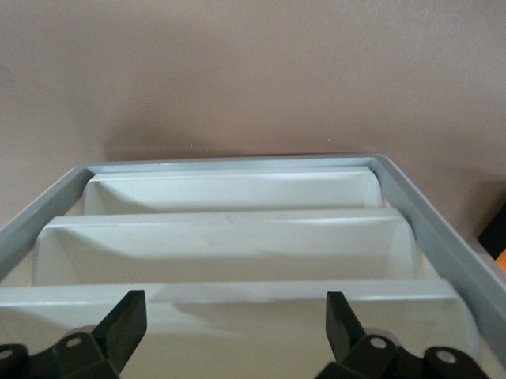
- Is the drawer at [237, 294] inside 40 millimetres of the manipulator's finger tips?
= Yes.
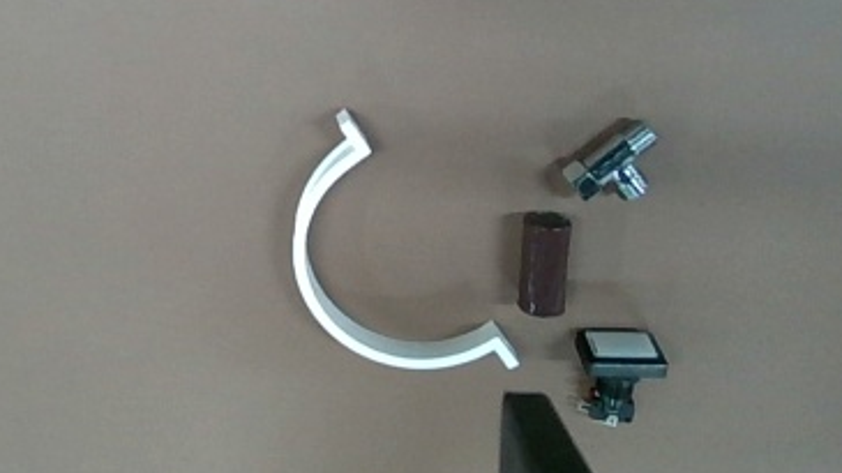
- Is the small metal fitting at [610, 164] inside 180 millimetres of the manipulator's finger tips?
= No.
